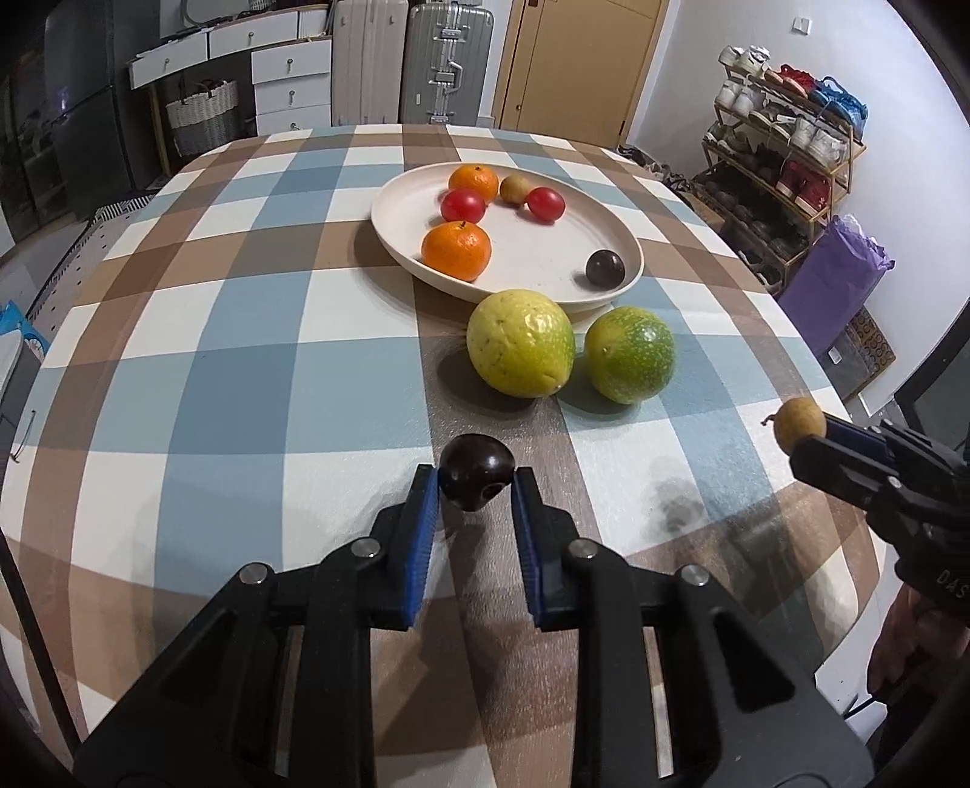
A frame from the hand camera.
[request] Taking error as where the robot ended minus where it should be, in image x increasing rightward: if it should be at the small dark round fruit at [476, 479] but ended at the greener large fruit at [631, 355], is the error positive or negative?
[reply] Positive
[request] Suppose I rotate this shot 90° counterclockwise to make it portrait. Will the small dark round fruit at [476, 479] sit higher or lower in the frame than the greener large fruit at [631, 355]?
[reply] Lower
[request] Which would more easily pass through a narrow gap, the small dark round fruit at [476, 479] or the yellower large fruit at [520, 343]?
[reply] The small dark round fruit
